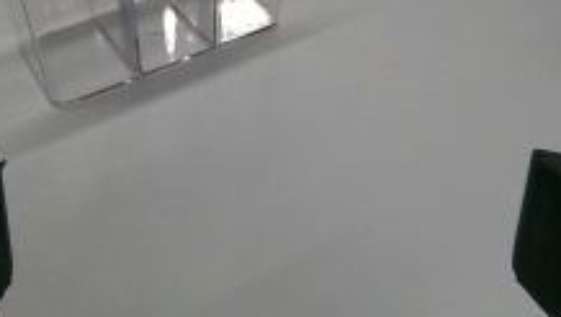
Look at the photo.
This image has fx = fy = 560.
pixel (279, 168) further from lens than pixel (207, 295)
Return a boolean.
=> True
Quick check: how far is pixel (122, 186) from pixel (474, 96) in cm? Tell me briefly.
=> Around 16.7 centimetres.
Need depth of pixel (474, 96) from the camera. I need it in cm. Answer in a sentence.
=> The depth is 27.4 centimetres.
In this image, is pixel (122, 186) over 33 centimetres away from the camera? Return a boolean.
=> False
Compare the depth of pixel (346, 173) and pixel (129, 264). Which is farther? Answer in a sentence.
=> That's pixel (346, 173).
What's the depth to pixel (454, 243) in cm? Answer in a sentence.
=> Its depth is about 21.7 centimetres.
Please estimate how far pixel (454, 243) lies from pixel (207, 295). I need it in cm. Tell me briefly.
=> ~9.3 centimetres
